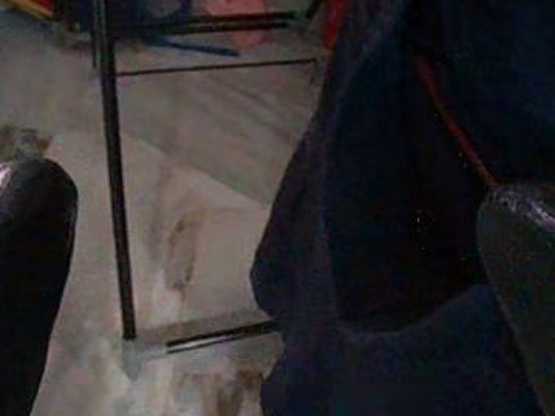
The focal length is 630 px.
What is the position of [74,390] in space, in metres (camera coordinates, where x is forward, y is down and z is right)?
(0.816, 0.234, -0.261)

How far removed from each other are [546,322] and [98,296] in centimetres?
87.7

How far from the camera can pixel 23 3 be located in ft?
3.825

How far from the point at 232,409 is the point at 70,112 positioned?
63.0 centimetres

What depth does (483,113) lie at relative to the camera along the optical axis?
0.228 meters

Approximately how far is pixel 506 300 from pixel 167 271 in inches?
34.74

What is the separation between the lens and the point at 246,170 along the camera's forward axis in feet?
3.663

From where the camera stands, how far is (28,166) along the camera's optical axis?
0.088 m

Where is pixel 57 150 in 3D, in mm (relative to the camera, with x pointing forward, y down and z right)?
(1079, -100, -385)

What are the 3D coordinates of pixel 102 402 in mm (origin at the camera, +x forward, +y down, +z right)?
(812, 247, -224)

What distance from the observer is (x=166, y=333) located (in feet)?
2.902

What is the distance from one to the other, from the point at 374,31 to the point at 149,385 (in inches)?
27.97

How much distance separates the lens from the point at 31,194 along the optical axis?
0.270 feet

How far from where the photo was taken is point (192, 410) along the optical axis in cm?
82.6

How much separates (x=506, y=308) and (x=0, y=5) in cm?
143.6

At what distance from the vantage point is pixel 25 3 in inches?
45.86

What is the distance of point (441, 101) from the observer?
232 mm
